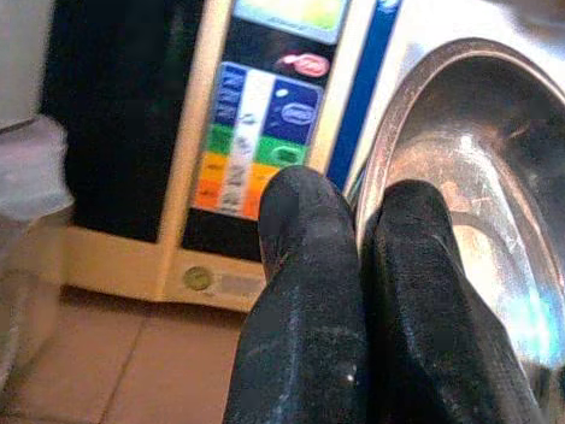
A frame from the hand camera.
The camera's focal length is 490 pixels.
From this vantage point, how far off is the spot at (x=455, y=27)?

18.8 inches

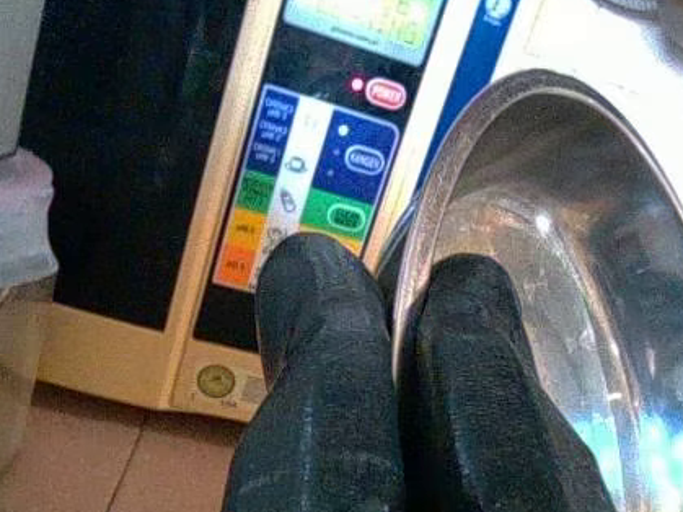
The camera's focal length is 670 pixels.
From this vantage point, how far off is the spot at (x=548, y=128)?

6.3 inches

